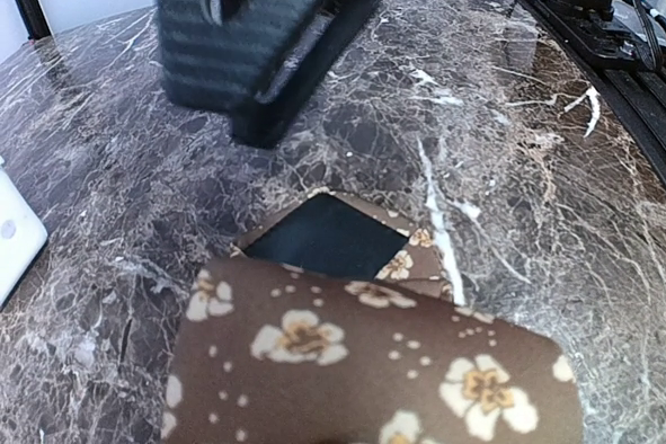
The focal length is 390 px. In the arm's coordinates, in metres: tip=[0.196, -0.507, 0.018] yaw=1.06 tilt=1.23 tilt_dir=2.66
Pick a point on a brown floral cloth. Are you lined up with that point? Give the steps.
Brown floral cloth: pixel (294, 356)
Where the gripper would land if lowered vertically: (360, 380)
Offset right in the picture ≈ -0.004 m
Offset up in the picture ≈ -0.015 m (measured parallel to the ground, though from here the point appears above the landing spot)
Picture right, in the arm's axes = (cos(yaw), sin(yaw)) = (cos(1.06), sin(1.06)) = (0.489, 0.872)
Picture up, in the arm's axes = (-sin(yaw), cos(yaw)) = (-0.872, 0.489)
Move = offset right * picture right + offset up * picture up = -0.004 * (0.489, 0.872) + (-0.015) * (-0.872, 0.489) = (0.011, -0.011) m
Target = tip + move = (0.196, -0.507) + (0.011, -0.011) = (0.207, -0.518) m
Distance to move = sqrt(0.011^2 + (-0.011)^2) = 0.016 m
Lined up (within 0.02 m)? 0.016 < 0.02, so yes
